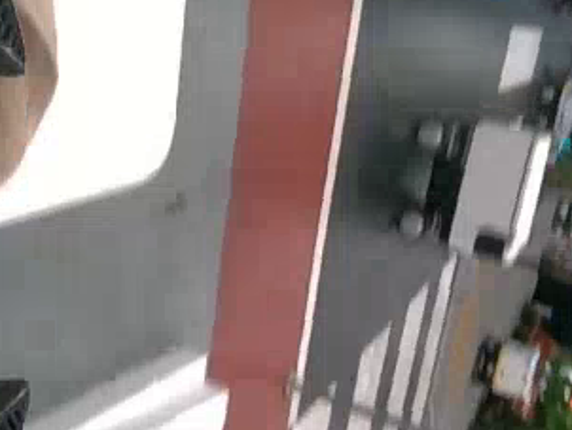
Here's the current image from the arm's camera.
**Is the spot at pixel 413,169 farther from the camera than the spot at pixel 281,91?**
Yes.

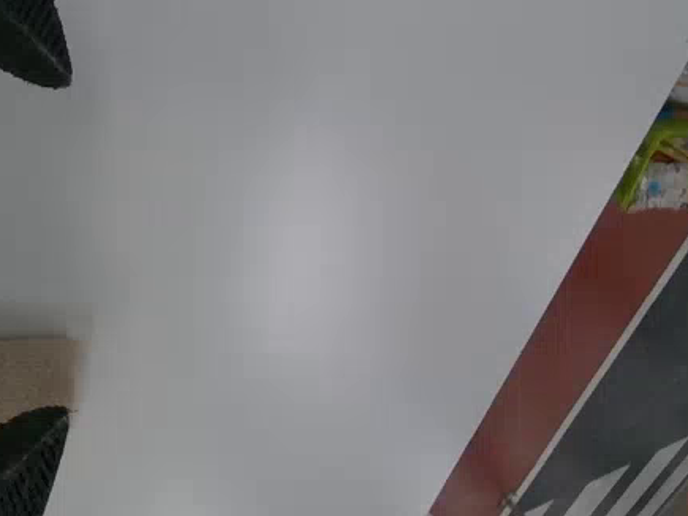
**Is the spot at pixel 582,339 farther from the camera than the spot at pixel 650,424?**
No.

